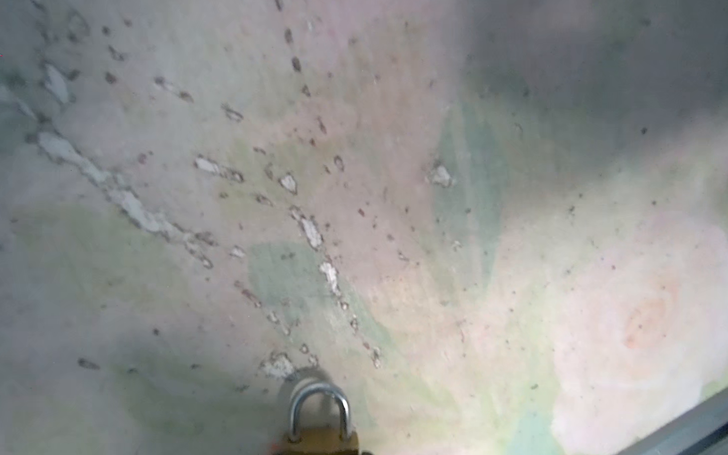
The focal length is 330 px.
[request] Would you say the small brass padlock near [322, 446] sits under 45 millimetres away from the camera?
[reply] no
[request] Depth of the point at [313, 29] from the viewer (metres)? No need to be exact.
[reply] ~0.09 metres
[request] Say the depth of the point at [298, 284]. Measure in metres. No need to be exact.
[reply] ~0.09 metres
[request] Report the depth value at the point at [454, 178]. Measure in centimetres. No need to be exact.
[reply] ~10 centimetres
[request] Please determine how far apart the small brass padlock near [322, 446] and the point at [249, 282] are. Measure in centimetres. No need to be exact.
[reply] ~5 centimetres
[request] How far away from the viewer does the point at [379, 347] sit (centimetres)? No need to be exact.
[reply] ~10 centimetres
